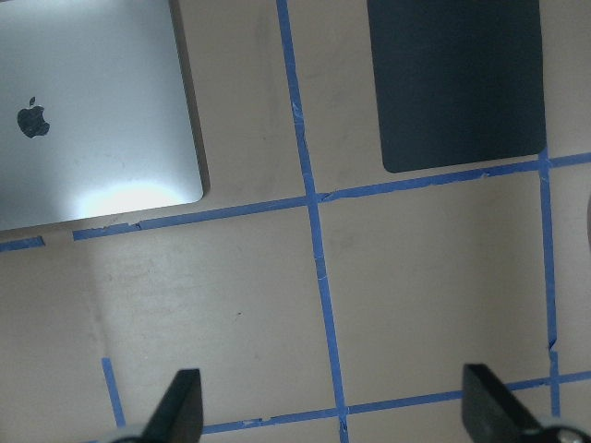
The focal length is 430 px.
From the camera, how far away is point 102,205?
43.5cm

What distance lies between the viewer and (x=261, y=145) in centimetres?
43.2

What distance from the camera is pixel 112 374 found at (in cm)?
47.3

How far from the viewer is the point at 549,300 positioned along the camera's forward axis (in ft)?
1.512

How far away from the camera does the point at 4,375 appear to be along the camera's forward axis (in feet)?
1.553

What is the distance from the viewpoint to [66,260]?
0.451 m

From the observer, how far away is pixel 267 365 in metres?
0.472

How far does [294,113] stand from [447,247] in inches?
8.29

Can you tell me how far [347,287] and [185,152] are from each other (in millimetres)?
218

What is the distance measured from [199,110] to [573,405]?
522mm

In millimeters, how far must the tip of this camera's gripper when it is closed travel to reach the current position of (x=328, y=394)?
346

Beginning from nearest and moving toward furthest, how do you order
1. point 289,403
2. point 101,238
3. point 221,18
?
point 221,18 → point 101,238 → point 289,403

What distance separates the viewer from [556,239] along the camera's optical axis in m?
0.449

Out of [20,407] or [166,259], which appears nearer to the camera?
[166,259]

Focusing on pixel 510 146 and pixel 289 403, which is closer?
pixel 510 146

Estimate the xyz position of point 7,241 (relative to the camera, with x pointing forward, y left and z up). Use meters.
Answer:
(0.448, 0.303, -0.021)

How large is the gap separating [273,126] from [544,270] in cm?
32.2

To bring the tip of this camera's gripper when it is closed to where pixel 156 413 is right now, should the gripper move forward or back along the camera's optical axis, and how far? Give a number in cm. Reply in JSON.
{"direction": "back", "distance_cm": 4.3}

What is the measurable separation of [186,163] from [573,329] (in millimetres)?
449

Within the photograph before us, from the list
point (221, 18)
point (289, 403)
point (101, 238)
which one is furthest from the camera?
point (289, 403)

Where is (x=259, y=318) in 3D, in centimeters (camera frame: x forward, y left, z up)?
(46.2, 4.0, -10.5)

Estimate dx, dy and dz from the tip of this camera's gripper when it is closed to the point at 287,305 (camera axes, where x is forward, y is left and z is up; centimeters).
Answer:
(30.0, 2.2, -3.3)

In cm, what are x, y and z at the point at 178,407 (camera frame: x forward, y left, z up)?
(12.1, 3.3, -5.2)

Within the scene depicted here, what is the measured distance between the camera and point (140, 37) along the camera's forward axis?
1.344 feet

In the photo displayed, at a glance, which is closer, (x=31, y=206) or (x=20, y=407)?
(x=31, y=206)

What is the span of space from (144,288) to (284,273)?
0.150 meters

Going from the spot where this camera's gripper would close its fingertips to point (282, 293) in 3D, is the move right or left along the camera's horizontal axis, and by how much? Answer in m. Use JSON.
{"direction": "left", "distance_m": 0.028}
